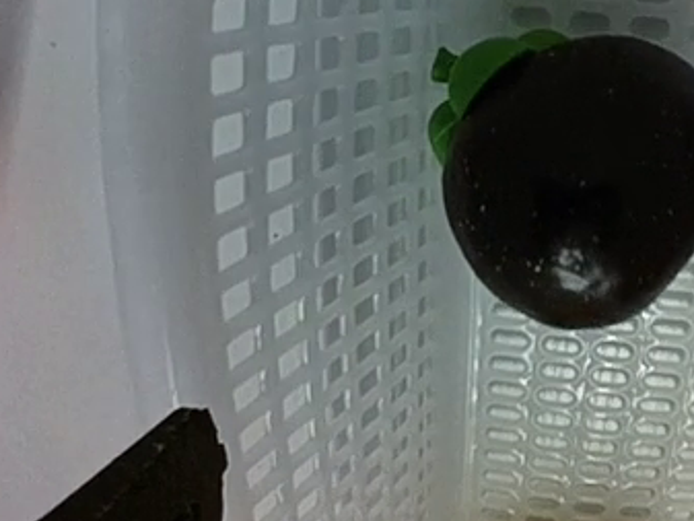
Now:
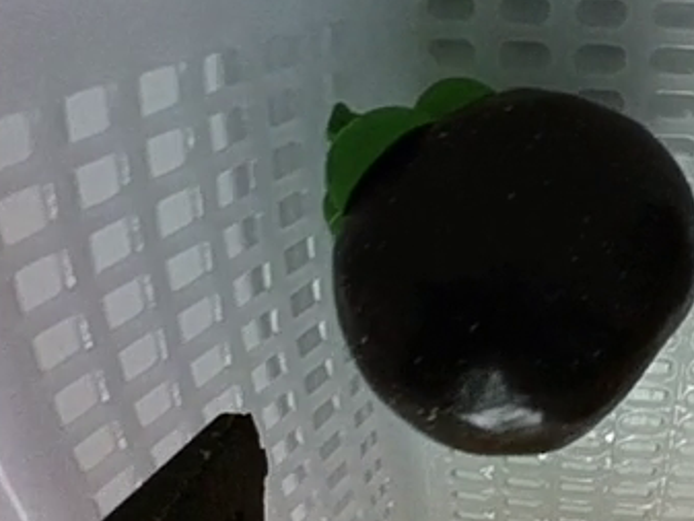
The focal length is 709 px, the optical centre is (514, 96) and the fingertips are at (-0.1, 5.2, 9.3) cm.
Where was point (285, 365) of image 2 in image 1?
[376, 266]
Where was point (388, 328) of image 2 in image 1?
[500, 200]
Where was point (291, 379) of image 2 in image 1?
[378, 278]
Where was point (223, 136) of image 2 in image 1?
[363, 53]
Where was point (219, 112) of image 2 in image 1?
[362, 31]
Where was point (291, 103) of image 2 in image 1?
[408, 40]
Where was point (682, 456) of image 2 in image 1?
out of view
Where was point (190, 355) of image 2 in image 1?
[316, 234]
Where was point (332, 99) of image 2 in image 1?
[436, 44]
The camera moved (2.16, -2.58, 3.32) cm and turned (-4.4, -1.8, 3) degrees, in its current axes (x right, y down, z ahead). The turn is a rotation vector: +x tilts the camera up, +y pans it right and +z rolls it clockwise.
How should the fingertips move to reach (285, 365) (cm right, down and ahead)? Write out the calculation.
Match in image 1: (376, 266)
Lens distortion: too large to triangulate
Estimated depth ≈ 13.4 cm
Right of the camera ≈ -4.7 cm
Down from the camera ≈ 5.6 cm
From the fingertips = (right, down, depth) - fingertips = (-4.7, 5.6, 13.4) - (-0.1, 5.2, 9.3) = (-4.6, 0.4, 4.1) cm
Would the fingertips close on that exact spot? no
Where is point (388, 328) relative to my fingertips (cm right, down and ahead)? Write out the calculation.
Match in image 1: (500, 200)
Lens distortion: small
With the camera's turn undone = (500, 200) rotated by (4.4, 1.8, -3) degrees = (526, 145)
Shift in y = 145 - 328 = -183 px
Pixels from centre = 145 - 96 = 49 px
Depth = (focal length · move down - pixels from centre · move ahead) / shift = (709 · (-2.58) - 49 · 3.32) / (-183) = (-1829.22 - 162.68) / (-183) = -1991.9 / (-183) = 10.9 cm
Right of the camera = (x - centre x) · depth / focal length = (388 - 514) · 10.9 / 709 = -1.9 cm
Down from the camera = (y - centre y) · depth / focal length = (328 - 96) · 10.9 / 709 = 3.6 cm
From the fingertips = (right, down, depth) - fingertips = (-1.9, 3.6, 10.9) - (-0.1, 5.2, 9.3) = (-1.8, -1.6, 1.6) cm
Would the fingertips close on that exact spot? no
